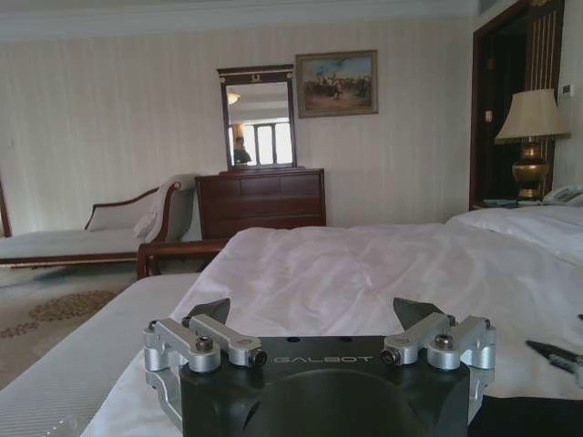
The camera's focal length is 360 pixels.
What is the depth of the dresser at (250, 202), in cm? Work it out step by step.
Physical span ≈ 115.4 cm
Opposite edges: (198, 207), (324, 195)
Span in pixels = √((324 - 198)² + (207 - 195)²) = 127 px
Depth = focal length × physical span / span in pixels = 360 × 115.4 / 127 = 327.1 cm
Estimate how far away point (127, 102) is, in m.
3.561
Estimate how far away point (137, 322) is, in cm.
122.2
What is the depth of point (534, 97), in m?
2.301
